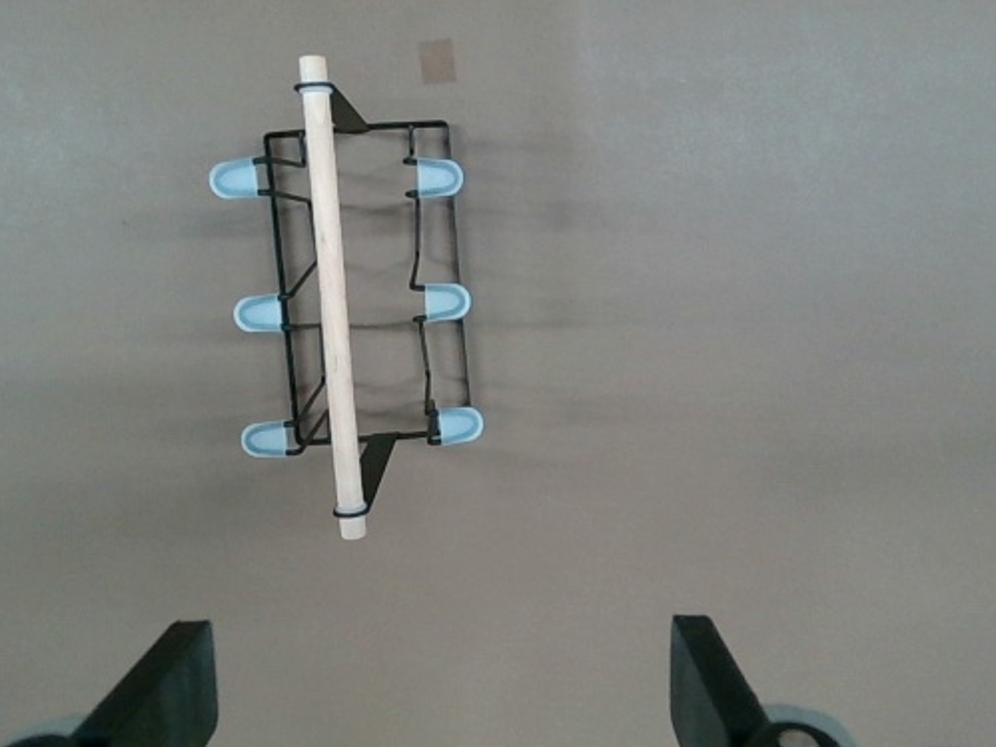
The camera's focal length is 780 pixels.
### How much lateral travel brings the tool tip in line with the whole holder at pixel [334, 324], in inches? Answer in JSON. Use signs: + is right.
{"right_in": -2.8}

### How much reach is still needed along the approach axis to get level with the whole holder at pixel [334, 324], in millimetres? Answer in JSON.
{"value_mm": 235}

